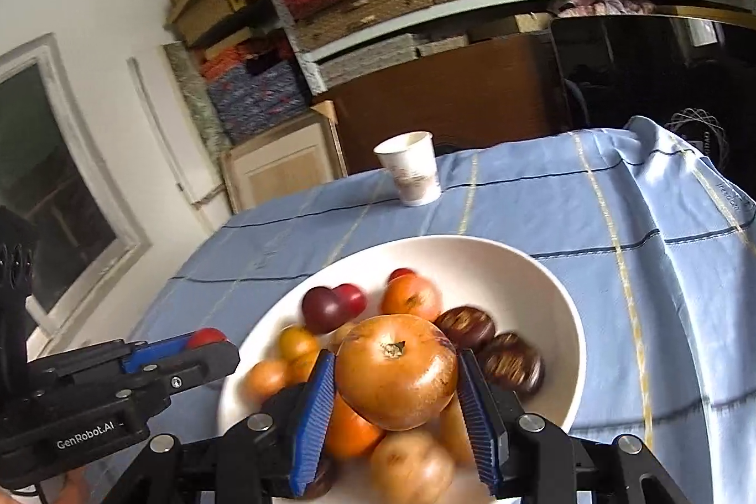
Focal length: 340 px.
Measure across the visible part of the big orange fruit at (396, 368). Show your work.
True size ~ 4.3 cm
Edges: (396, 313), (396, 431)
Size in pixels = 431 - 313 = 118 px
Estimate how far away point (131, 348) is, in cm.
15.5
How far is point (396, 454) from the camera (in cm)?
14.6
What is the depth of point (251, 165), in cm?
138.8
